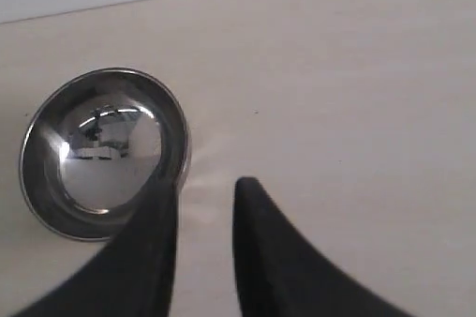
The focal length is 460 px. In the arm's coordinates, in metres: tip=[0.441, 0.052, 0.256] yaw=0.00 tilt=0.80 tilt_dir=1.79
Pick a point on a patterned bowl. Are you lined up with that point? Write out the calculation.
Patterned bowl: pixel (104, 149)
Where the gripper would land, going straight down: (273, 269)
Offset right in the image ≈ -0.129 m
Offset up in the image ≈ 0.090 m
Image right, in the arm's axes = (cos(yaw), sin(yaw)) = (cos(0.00), sin(0.00)) = (1.000, 0.000)
Image up, in the arm's axes = (-sin(yaw), cos(yaw)) = (0.000, 1.000)
Move = offset right * image right + offset up * image up = -0.129 * (1.000, 0.000) + 0.090 * (0.000, 1.000) = (-0.129, 0.090) m
Goal = tip + move = (0.441, 0.052) + (-0.129, 0.090) = (0.312, 0.142) m
Length of the move = sqrt((-0.129)^2 + 0.090^2) = 0.157 m
Lined up (within 0.02 m)? 0.157 >= 0.02, so no
